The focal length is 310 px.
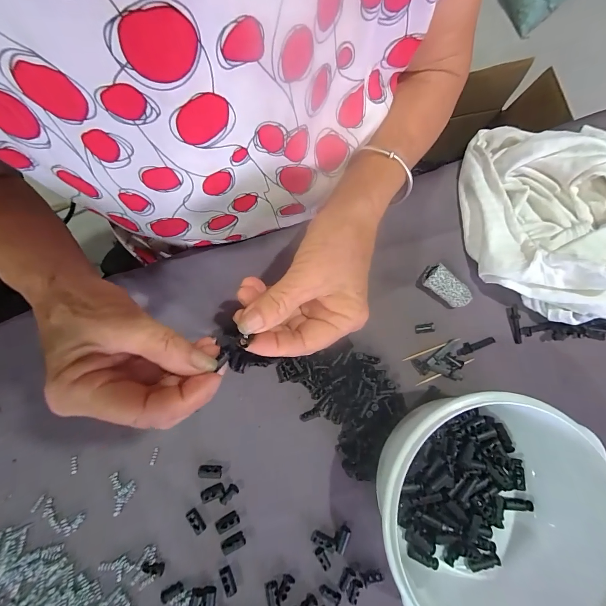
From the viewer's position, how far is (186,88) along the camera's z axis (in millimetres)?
161

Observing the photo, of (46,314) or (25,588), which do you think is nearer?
(46,314)

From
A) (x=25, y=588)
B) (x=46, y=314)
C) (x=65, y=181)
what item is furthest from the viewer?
(x=25, y=588)

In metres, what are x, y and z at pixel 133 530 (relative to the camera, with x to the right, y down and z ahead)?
(-0.142, 0.190, 0.260)

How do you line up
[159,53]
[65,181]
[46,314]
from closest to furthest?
[159,53]
[46,314]
[65,181]

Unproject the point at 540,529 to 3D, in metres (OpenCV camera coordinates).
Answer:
(0.194, 0.186, 0.254)

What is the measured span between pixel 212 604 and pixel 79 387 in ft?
0.724

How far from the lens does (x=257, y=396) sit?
0.285 m

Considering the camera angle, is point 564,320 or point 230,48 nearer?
point 230,48

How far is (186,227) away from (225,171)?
0.060 meters

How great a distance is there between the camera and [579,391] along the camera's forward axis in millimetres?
299

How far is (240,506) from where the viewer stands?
0.267 metres

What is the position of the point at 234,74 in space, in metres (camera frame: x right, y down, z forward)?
(-0.036, -0.120, 0.163)

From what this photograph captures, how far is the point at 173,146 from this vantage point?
187mm

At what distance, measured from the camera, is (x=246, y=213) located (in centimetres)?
26.4

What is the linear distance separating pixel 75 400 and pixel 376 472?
232 millimetres

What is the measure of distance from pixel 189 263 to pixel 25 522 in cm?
25.4

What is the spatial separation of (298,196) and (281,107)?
0.077 metres

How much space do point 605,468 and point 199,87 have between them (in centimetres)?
34.8

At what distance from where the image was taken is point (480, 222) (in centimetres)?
30.4

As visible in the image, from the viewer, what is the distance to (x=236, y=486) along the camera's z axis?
270 mm

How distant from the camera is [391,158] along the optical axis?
0.232m

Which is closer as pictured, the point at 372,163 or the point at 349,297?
the point at 349,297
